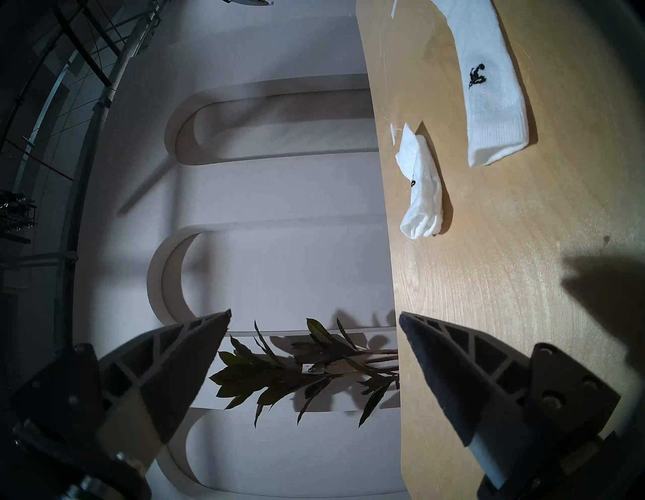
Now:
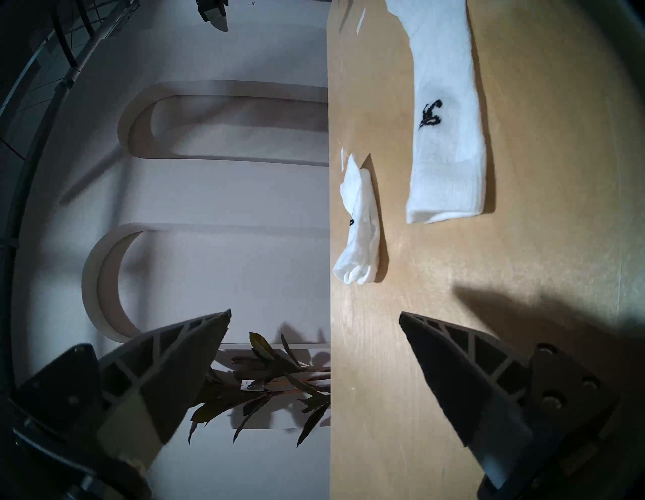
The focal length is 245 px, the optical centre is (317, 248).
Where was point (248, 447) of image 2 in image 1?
[311, 428]
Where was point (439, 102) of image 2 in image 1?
[481, 65]
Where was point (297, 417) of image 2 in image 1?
[357, 400]
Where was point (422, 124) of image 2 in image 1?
[471, 84]
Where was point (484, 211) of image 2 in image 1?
[530, 142]
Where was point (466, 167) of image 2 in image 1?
[511, 110]
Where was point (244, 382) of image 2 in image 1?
[305, 366]
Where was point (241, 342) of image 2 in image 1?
[298, 329]
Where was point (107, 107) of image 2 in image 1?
[150, 122]
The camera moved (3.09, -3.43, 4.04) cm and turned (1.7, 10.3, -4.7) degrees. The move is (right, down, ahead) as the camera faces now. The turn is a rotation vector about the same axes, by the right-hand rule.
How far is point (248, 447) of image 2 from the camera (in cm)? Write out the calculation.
In image 1: (311, 428)
Lens distortion: too large to triangulate
Estimated depth ≈ 147.2 cm
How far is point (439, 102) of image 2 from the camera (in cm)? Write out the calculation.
In image 1: (481, 65)
Lens distortion: too large to triangulate
Estimated depth ≈ 13.9 cm
